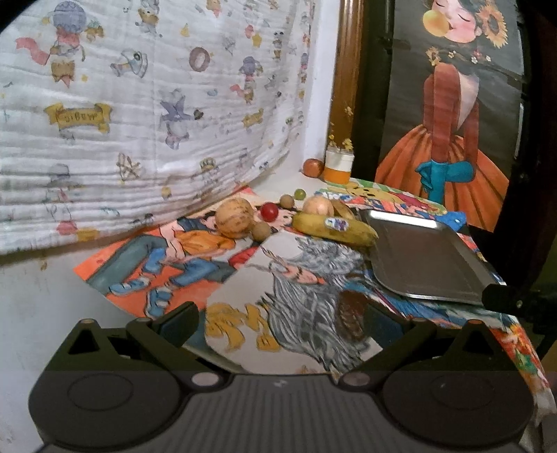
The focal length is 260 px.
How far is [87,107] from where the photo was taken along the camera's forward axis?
0.540 feet

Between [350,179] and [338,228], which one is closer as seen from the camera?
[338,228]

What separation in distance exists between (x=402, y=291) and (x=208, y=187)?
0.30 metres

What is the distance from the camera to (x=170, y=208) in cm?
32.1

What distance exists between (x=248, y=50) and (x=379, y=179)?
80.7 cm

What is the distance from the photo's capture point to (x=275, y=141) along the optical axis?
553 mm

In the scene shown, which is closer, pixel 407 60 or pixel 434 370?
pixel 434 370

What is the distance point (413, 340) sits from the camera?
7.6cm

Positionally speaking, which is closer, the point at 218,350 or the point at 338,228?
the point at 218,350

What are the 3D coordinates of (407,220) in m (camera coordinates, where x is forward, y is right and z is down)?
(0.498, 0.268, -0.044)

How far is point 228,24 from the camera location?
273 mm

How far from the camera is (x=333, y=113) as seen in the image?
760 millimetres

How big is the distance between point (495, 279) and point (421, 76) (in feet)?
2.91

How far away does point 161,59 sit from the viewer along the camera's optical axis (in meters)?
0.21

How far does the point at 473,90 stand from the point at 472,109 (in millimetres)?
89

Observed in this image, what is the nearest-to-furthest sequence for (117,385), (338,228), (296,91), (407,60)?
1. (117,385)
2. (338,228)
3. (296,91)
4. (407,60)

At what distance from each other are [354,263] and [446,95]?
92.9cm

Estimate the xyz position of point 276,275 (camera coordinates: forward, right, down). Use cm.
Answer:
(27.3, -0.5, 3.6)

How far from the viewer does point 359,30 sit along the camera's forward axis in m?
0.61

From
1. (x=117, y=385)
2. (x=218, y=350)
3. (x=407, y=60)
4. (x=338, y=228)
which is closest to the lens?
(x=117, y=385)

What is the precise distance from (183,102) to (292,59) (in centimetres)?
39.2

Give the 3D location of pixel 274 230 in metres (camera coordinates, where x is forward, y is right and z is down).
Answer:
(0.395, -0.010, -0.018)

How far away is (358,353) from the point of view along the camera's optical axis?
0.567 feet
